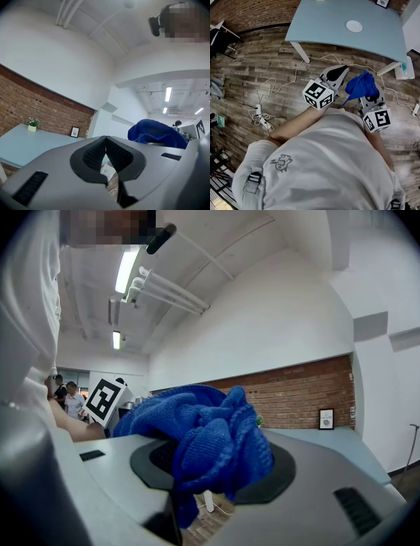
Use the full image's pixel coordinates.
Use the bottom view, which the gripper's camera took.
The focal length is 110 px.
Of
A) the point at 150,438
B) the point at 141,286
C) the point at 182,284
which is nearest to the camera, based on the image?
the point at 150,438

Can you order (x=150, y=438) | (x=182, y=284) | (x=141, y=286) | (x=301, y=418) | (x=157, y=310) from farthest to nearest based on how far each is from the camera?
(x=157, y=310)
(x=182, y=284)
(x=141, y=286)
(x=301, y=418)
(x=150, y=438)

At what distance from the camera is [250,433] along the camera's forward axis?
7.1 centimetres

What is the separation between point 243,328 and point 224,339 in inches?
12.80

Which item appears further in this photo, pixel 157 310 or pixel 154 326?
pixel 154 326

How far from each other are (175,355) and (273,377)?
219.9 centimetres

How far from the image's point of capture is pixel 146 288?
1227 millimetres

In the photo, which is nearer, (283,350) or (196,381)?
(283,350)

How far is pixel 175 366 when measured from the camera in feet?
8.261

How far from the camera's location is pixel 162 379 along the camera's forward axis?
3.100 m

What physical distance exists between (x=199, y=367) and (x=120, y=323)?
2.182m

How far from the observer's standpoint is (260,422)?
3.405 ft

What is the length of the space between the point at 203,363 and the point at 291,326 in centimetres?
132.2

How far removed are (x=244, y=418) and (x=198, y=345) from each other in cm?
193.1

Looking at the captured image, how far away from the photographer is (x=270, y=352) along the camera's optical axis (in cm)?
100.4

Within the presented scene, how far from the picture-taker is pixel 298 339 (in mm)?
796

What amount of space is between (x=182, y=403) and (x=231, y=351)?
1360 mm

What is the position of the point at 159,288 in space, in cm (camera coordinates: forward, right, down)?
(122.8, -78.1, -136.5)

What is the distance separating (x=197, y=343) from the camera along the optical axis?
193.6 centimetres

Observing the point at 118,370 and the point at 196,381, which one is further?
the point at 118,370

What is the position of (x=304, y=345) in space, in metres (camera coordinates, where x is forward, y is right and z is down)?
(0.756, 0.879, -0.301)

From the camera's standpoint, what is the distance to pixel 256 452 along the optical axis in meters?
0.061

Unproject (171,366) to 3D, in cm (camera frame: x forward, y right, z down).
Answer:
(269.2, -102.7, -29.1)
